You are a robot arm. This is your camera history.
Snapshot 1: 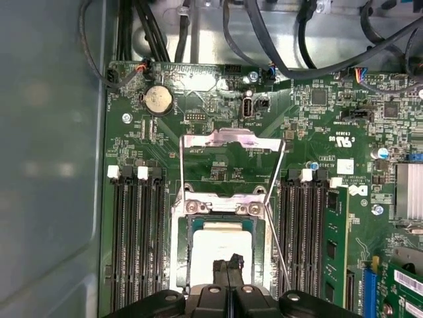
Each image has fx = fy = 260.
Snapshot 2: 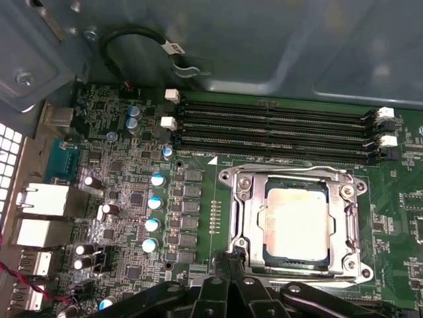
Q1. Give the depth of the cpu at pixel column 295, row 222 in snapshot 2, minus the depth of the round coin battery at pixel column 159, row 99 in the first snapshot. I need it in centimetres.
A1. -2.6

